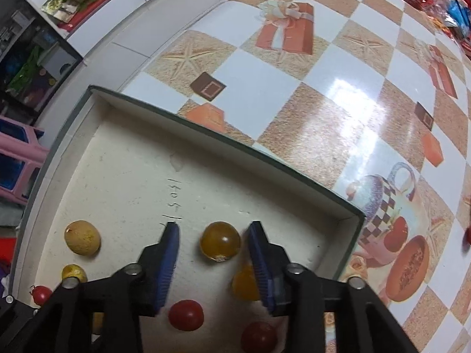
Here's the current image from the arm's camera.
Prompt: Tell me the distance from the viewpoint to the box.
Response: 15.2 centimetres

Prompt: What's the yellow tomato's width?
Response: 2.3 centimetres

Prompt: When you look at this photo, can you tell me which of the two, the yellow tomato or the checkered cloth, is positioned farther away from the camera that took it?
Response: the checkered cloth

